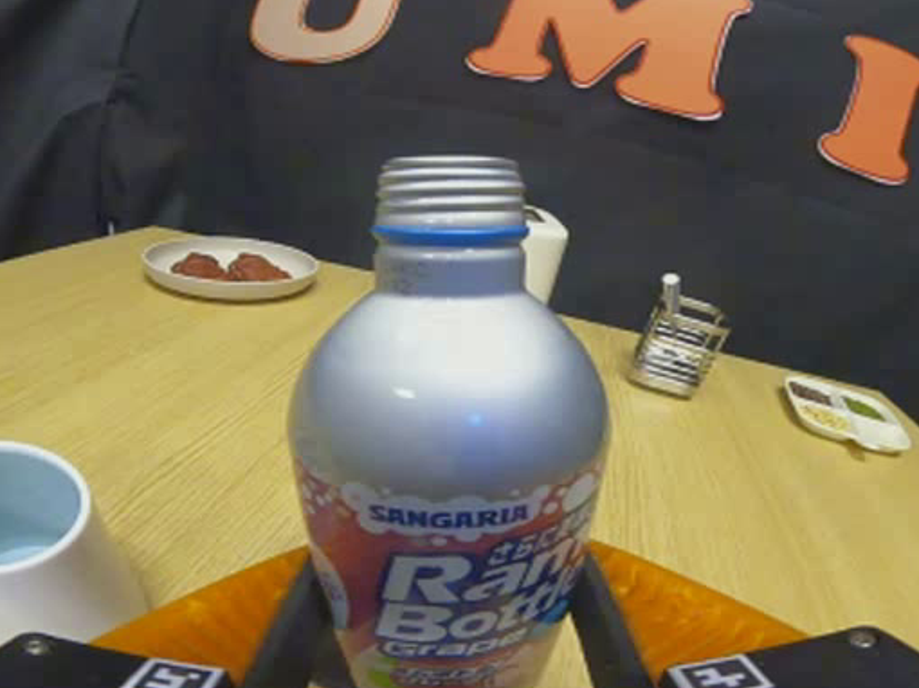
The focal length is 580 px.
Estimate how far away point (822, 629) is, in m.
0.27
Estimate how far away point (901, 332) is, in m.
0.76
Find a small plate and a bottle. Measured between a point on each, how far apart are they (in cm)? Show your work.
Small plate: pixel (173, 283), depth: about 65.7 cm
Bottle: pixel (445, 404), depth: about 9.7 cm
Difference across the image: about 33.3 cm
Depth difference = 65.7 - 9.7 = 56.0 cm
Straight-line distance = sqrt(difference across the image^2 + depth difference^2) = sqrt(33.3^2 + 56.0^2) = 65.2 cm
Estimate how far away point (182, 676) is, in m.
0.07
